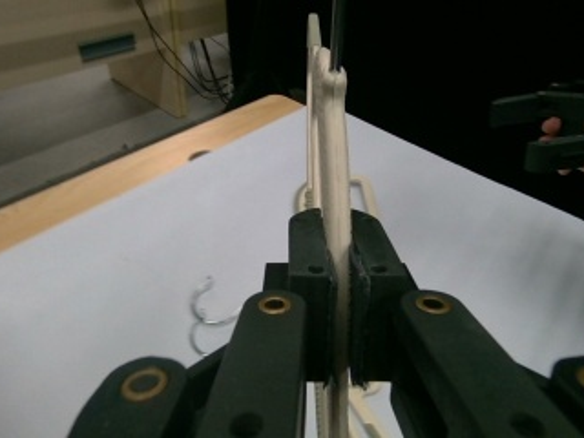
**Determine whether the spot at (442, 174) or the spot at (575, 331) is closer to the camera.
Options: the spot at (442, 174) | the spot at (575, 331)**
the spot at (575, 331)

**What depth does the camera see the spot at (174, 165) at?
Options: 57 centimeters | 108 centimeters**
57 centimeters

**Compute the norm of the vector from the spot at (77, 305) to the spot at (174, 165).
Options: 13 centimeters | 6 centimeters | 26 centimeters**
26 centimeters

